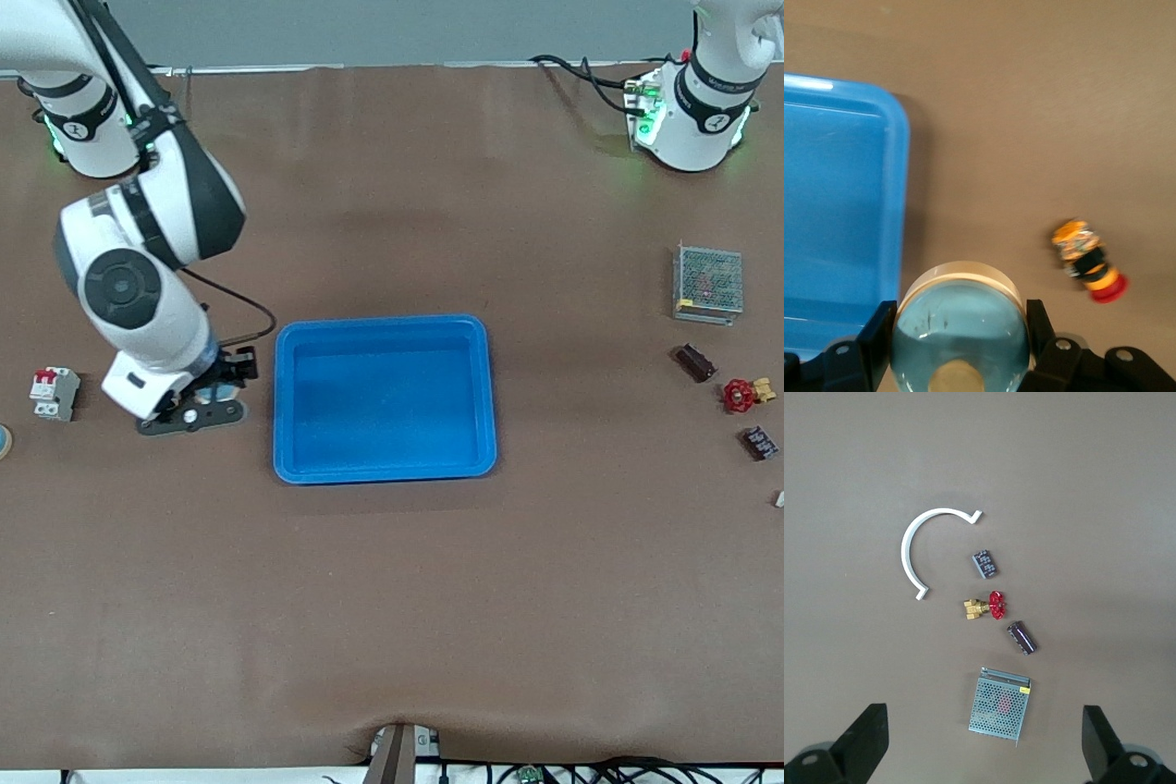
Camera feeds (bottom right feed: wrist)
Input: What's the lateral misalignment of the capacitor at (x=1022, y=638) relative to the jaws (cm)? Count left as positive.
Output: -4.1
